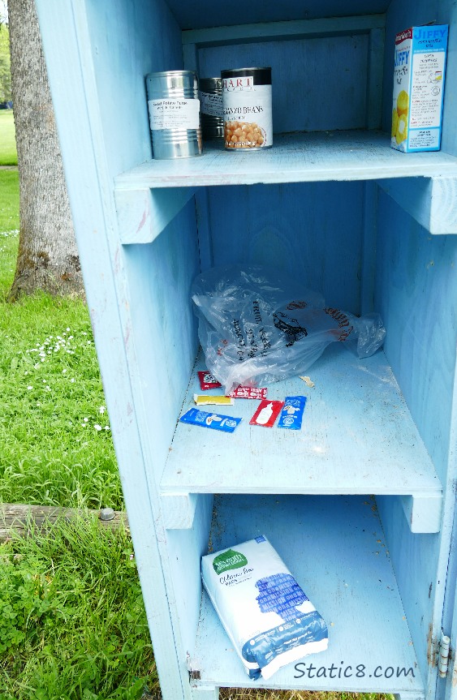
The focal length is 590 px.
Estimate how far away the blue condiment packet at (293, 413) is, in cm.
122.8
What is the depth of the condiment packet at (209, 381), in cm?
136.6
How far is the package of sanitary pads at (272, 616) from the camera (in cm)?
121.0
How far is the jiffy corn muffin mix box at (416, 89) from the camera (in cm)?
88.5
